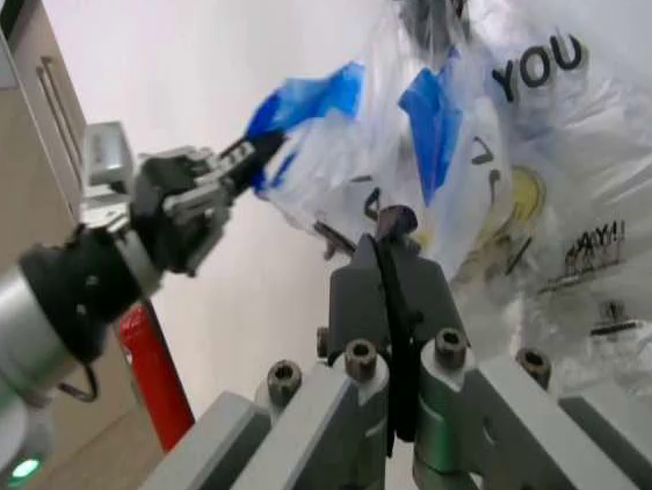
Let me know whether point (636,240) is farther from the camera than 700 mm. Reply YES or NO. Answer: NO
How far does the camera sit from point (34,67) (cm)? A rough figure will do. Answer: roughly 326 cm
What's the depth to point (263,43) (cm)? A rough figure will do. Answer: roughly 57 cm
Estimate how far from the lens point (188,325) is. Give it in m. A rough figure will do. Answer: roughly 0.86 m
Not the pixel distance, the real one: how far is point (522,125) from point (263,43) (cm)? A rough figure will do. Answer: roughly 38 cm
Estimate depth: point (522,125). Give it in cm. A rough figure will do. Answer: roughly 37 cm
